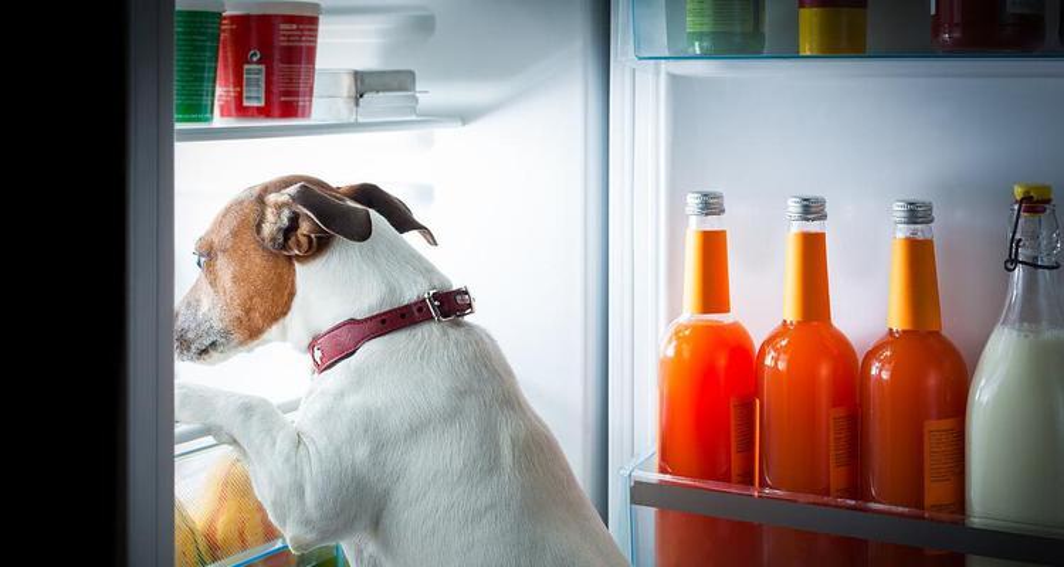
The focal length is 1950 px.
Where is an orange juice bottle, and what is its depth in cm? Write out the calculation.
Pixel: (912, 396)
Opposite edges: (910, 200), (915, 563)
Size in pixels = sqrt((915 - 910)^2 + (563 - 200)^2) = 363 px
Real size ≈ 26.0 cm
Depth = focal length * real size / size in pixels = 1950 * 26.0 / 363 = 139.7 cm
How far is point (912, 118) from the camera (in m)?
1.478
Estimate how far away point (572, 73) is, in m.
1.596
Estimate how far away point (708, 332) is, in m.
1.451
